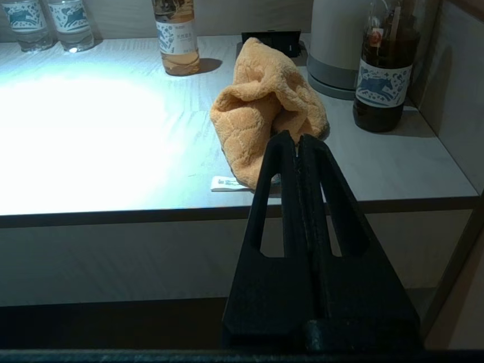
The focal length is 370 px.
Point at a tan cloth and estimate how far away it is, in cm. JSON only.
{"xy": [267, 104], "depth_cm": 42.8}
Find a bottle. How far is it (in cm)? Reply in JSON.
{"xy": [393, 29], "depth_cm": 39.5}
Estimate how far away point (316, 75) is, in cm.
56.4
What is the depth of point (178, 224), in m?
0.391
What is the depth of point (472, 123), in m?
0.397
